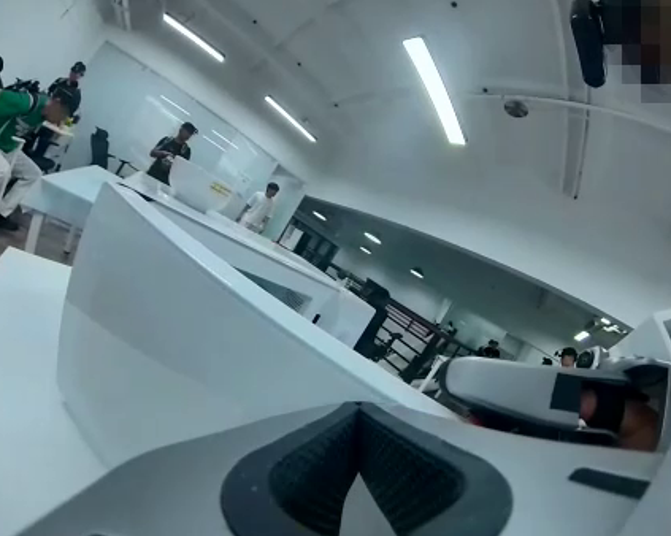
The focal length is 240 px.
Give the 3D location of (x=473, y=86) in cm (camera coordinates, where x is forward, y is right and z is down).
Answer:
(217.5, 154.5, -216.2)

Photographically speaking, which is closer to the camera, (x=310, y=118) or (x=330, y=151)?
(x=310, y=118)

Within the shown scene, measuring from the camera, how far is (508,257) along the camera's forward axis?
104.26 inches

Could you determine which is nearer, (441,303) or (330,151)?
(441,303)

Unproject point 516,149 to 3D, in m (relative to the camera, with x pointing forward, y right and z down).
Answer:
(2.505, 2.337, -1.619)

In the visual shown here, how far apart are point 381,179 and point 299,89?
97.13 inches

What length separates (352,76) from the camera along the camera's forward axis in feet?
10.800

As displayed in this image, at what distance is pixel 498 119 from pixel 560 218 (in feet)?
4.827

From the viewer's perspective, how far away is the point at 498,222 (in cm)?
282.6

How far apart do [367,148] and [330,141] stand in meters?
1.185

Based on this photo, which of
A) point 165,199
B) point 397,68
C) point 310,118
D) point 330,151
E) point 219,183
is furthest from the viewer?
point 330,151

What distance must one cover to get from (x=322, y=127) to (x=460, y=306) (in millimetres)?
5052

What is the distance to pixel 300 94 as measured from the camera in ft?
14.223

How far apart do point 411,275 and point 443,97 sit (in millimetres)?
3788

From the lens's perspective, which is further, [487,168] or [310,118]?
[310,118]

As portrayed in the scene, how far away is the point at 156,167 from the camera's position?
266.6cm

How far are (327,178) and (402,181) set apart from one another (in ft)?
6.520

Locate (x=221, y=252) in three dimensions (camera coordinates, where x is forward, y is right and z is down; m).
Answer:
(0.279, -0.139, -0.019)

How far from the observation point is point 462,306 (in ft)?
14.930

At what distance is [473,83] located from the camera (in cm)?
213.2

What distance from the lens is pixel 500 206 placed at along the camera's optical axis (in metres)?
2.850

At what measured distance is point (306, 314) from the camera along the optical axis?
406mm

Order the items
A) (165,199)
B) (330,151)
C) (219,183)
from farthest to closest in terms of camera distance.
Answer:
(330,151), (219,183), (165,199)
